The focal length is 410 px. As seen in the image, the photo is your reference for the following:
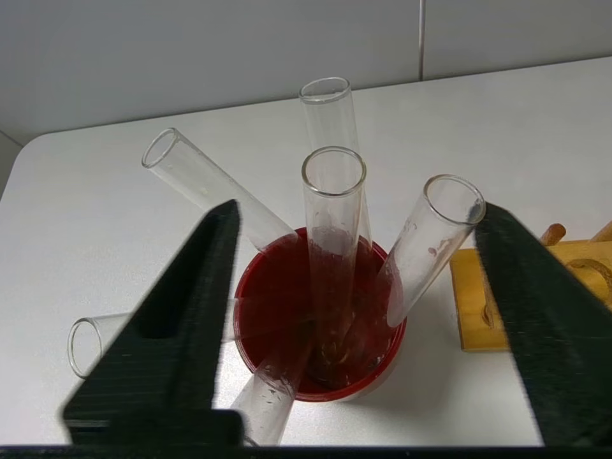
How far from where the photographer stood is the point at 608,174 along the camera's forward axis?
274 mm

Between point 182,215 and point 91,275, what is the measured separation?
8.7 cm

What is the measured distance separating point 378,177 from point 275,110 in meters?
0.12

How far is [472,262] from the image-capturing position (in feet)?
0.84

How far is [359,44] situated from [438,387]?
25.0 centimetres

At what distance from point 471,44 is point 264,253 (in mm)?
236

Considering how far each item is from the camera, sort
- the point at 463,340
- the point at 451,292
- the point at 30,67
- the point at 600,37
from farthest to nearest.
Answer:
the point at 30,67 → the point at 600,37 → the point at 451,292 → the point at 463,340

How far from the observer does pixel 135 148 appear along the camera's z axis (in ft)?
1.27

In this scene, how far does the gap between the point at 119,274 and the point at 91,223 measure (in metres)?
0.06

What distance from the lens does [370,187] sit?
12.30 inches

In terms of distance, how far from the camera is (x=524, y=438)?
22.7cm

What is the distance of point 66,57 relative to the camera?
1.093 feet

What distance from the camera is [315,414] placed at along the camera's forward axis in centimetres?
25.8

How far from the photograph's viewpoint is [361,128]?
0.34m

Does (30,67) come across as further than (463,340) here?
Yes

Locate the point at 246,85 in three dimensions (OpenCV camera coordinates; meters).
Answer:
(-0.051, -0.124, 0.355)

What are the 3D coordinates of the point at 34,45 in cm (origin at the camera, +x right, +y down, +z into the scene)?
(-21.1, -14.3, 32.3)

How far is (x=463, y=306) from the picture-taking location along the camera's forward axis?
0.25 meters

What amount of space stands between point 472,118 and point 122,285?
12.02 inches

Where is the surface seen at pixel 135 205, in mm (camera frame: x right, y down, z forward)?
(-147, -21, 359)

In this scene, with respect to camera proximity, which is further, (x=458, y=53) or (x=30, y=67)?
(x=30, y=67)

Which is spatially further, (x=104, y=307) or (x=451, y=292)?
(x=104, y=307)

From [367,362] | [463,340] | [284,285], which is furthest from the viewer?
[463,340]
